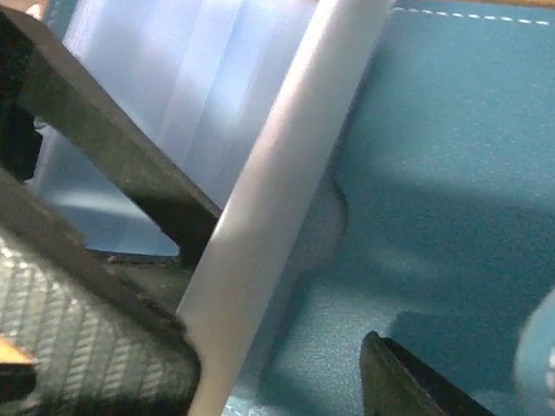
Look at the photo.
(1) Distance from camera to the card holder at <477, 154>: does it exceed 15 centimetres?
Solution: nope
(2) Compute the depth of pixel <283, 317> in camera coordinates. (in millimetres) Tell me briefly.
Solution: The range from the camera to pixel <283, 317> is 114 millimetres.
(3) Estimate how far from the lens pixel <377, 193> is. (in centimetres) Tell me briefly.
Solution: Measured from the camera, pixel <377, 193> is 10.8 centimetres away.
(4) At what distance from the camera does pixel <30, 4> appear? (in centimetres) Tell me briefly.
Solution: In this image, the depth of pixel <30, 4> is roughly 18.8 centimetres.
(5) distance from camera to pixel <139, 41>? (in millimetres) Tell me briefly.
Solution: Along the camera's viewing axis, pixel <139, 41> is 143 millimetres out.
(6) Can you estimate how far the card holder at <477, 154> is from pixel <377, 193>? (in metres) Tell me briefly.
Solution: A straight line from pixel <377, 193> to the card holder at <477, 154> would be 0.022 metres long.
